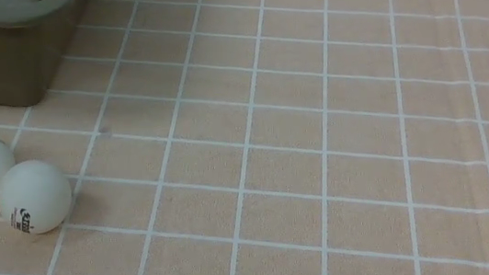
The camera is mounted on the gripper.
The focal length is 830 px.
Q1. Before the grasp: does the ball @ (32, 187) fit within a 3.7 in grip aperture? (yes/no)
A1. Yes

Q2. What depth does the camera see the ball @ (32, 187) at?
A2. Roughly 44.1 cm

